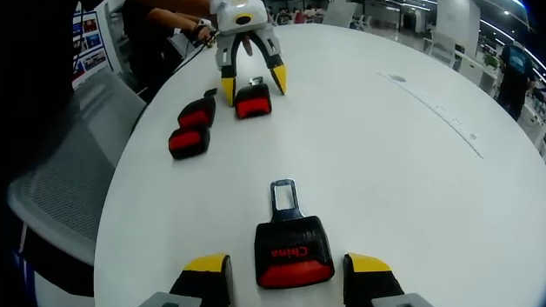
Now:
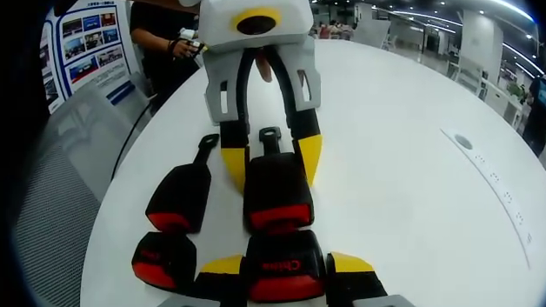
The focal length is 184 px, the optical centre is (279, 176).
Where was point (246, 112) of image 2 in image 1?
[235, 64]
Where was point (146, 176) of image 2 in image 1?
[162, 120]
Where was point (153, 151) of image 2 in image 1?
[164, 109]
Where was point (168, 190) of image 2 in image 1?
[188, 107]
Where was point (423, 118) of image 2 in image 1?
[363, 67]
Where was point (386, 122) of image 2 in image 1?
[329, 70]
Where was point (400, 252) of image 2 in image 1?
[331, 118]
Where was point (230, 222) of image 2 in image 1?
[227, 119]
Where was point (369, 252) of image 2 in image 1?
[310, 119]
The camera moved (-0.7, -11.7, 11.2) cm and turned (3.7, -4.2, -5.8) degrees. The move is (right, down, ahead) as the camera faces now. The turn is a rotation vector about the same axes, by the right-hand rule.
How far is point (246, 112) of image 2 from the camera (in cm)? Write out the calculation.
In image 1: (235, 64)
Lens distortion: too large to triangulate
Estimated depth ≈ 15.5 cm
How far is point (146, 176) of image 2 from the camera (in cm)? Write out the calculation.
In image 1: (162, 120)
Lens distortion: too large to triangulate
Estimated depth ≈ 21.9 cm
